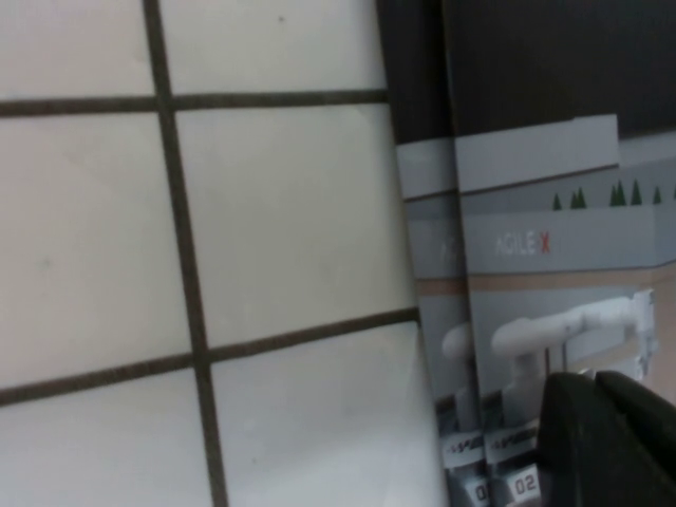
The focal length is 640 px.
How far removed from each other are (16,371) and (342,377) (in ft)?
0.207

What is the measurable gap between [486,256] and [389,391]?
3.8cm

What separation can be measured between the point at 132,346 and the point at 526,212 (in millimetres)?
90

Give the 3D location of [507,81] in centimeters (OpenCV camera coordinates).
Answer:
(3.9, -4.0, 14.4)

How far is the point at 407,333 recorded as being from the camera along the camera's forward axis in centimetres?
14.4

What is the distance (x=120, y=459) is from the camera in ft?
0.393

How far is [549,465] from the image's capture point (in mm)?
106

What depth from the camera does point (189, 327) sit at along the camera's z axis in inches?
4.89

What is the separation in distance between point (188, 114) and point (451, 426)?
9.0 centimetres

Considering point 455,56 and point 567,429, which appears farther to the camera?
point 455,56

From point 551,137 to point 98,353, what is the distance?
0.108 metres

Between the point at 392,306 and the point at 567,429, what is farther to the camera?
the point at 392,306

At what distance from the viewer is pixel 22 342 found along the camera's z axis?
113 mm

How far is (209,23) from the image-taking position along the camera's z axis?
12.4 centimetres

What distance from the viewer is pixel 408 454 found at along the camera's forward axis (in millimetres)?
145

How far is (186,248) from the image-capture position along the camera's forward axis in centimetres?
12.4

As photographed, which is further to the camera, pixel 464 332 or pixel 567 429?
pixel 464 332

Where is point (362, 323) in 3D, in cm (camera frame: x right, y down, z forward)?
(0.6, 1.4, 14.0)

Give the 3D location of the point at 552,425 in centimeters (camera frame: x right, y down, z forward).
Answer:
(3.6, 2.7, 10.5)

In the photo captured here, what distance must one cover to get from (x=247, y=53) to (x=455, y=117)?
0.048m

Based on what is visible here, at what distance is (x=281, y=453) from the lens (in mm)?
132
